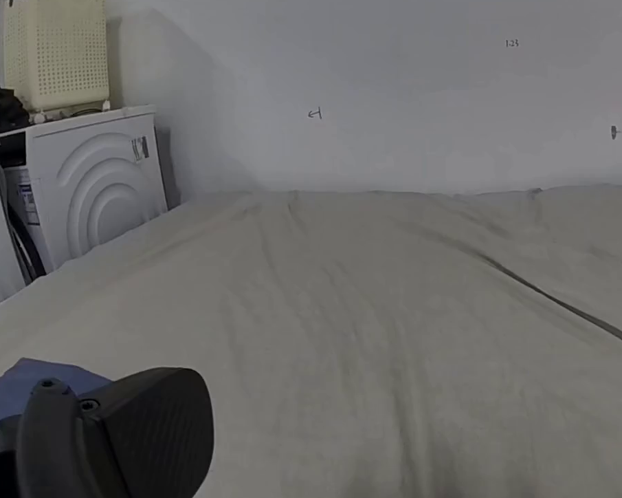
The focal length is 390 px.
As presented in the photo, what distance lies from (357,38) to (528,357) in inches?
41.45

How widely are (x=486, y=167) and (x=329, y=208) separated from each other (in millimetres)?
510

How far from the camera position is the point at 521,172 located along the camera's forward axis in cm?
107.3

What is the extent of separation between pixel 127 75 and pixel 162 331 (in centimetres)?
130.9

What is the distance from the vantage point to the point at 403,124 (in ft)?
3.768

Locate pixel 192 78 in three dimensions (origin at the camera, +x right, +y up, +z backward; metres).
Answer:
(-0.471, 0.601, -1.355)

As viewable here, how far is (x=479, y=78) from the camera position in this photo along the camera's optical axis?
1012 mm

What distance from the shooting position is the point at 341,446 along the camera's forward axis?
36.4cm

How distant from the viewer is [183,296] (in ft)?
2.261

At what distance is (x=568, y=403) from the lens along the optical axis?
0.333 m

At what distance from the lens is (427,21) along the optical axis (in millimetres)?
1000

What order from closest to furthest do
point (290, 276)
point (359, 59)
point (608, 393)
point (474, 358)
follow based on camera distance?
point (608, 393), point (474, 358), point (290, 276), point (359, 59)

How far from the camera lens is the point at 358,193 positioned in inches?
46.28

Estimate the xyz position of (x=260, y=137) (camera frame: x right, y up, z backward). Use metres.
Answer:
(-0.188, 0.379, -1.340)

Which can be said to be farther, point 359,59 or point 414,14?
point 359,59

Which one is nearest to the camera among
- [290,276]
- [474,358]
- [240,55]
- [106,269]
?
[474,358]

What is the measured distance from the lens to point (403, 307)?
563mm

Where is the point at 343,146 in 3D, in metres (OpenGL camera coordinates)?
(0.099, 0.332, -1.245)

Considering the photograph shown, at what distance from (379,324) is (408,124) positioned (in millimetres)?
808

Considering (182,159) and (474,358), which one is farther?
(182,159)

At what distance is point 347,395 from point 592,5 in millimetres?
1235

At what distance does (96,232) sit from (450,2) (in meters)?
1.274

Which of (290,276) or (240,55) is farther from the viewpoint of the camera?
(240,55)
